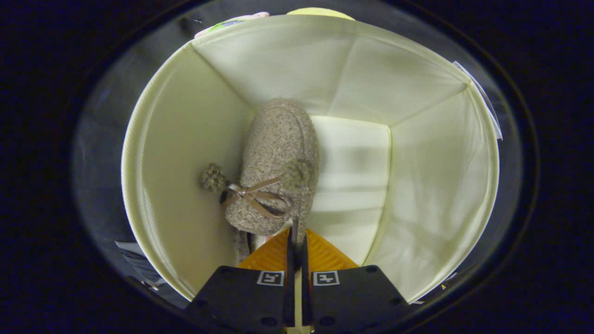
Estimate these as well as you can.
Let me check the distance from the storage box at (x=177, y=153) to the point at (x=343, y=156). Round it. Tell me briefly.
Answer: Straight line: 18 centimeters.
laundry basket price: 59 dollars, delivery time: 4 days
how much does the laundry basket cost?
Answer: the laundry basket costs 59 dollars.
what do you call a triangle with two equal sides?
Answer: an isosceles triangle
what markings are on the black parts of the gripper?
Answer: each side has a small black and white square marker on it.
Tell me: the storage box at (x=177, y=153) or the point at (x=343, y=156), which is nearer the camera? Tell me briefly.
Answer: Should be the storage box at (x=177, y=153).
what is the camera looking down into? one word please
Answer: bin
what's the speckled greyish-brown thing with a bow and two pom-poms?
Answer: a slipper
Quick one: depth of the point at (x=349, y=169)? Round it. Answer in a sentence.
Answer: It's about 20 centimeters away.
